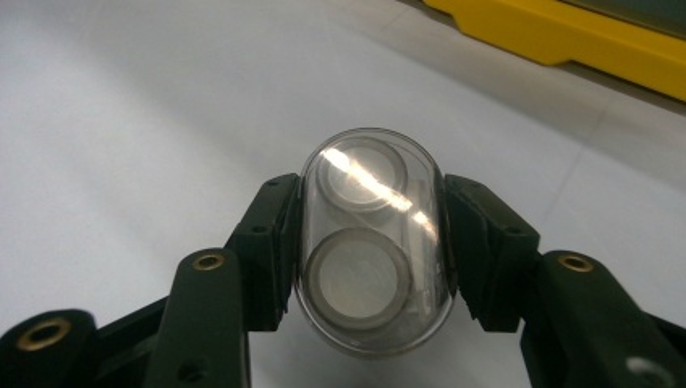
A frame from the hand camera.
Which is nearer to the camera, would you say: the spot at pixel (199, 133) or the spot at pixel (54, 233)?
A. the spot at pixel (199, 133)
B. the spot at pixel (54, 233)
B
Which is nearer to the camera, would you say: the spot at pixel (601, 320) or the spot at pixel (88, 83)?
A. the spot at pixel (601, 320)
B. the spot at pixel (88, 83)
A
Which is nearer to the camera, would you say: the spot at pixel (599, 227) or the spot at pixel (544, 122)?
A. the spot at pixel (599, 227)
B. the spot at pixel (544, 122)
A
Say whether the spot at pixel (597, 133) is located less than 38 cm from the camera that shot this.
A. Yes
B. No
A
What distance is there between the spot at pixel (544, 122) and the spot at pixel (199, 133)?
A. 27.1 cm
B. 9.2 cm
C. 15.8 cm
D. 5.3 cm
C
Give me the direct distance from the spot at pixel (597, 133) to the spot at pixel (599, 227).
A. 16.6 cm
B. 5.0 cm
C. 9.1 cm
B
